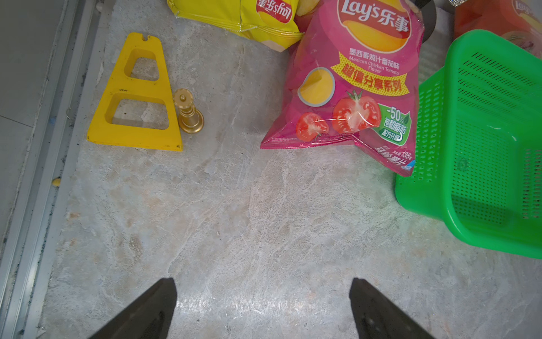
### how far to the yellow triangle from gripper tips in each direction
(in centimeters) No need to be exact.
16cm left; 8cm up; 18cm forward

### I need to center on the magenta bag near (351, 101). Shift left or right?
right

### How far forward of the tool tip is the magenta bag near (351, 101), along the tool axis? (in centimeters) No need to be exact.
15cm

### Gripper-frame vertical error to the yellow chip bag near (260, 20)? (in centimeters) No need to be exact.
14cm up

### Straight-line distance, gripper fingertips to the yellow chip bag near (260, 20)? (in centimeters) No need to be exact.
25cm

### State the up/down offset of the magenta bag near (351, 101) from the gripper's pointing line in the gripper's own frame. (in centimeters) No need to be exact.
6cm up

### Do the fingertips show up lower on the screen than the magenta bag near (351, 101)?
yes

